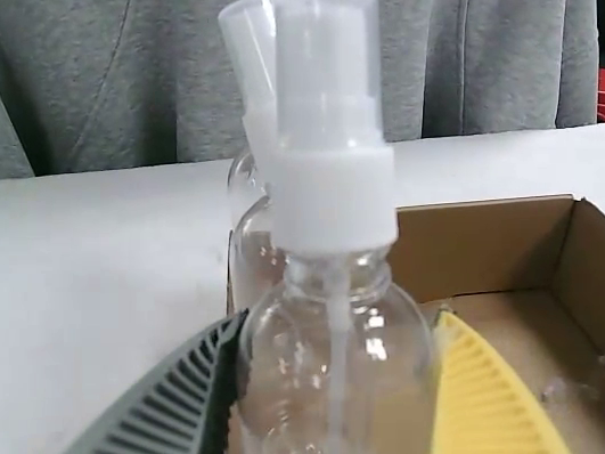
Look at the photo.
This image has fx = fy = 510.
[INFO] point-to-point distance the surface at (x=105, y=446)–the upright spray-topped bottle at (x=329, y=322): 4.3 centimetres
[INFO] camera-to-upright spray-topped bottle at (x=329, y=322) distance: 9.9 centimetres
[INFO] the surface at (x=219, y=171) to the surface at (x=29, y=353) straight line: 19.1 centimetres
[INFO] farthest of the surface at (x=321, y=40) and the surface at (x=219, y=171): The surface at (x=219, y=171)
